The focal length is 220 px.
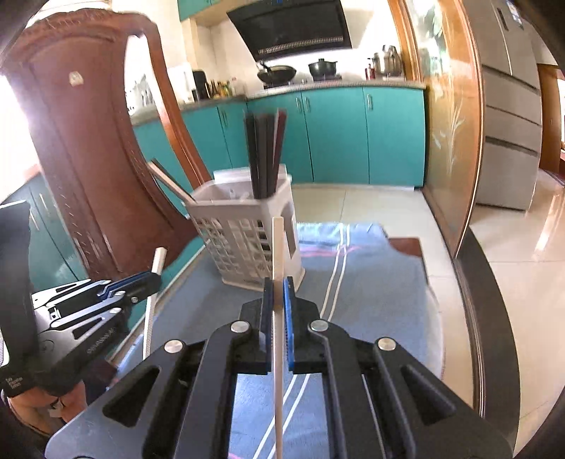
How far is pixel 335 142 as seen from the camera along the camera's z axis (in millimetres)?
1353

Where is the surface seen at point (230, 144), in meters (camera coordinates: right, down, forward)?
(-0.308, -0.535, 1.273)

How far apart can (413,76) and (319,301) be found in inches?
72.14

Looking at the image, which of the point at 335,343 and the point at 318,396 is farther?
the point at 318,396

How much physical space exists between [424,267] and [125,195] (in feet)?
1.437

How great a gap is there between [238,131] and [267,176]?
52.09 inches

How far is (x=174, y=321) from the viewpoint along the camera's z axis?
27.4 cm

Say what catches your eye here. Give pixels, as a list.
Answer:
- tiled floor [512,247]

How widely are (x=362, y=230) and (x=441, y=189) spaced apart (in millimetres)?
986

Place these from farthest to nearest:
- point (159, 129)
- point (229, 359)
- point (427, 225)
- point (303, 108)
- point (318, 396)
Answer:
point (303, 108) → point (427, 225) → point (159, 129) → point (318, 396) → point (229, 359)

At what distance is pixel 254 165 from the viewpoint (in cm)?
17.4

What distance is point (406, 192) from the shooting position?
134.3 cm

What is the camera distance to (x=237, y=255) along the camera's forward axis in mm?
285

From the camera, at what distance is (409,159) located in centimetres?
121.8

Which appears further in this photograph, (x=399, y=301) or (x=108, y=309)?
(x=399, y=301)

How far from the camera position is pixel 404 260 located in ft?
0.854

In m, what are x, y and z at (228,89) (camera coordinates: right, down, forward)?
(-0.473, -1.295, 1.675)

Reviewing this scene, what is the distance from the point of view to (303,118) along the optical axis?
132.6 centimetres
